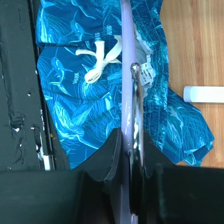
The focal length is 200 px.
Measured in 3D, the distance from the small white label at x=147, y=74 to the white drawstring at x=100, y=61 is 3 in.
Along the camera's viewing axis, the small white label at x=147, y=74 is 13 in out.
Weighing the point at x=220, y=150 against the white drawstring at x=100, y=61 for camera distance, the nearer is the white drawstring at x=100, y=61.
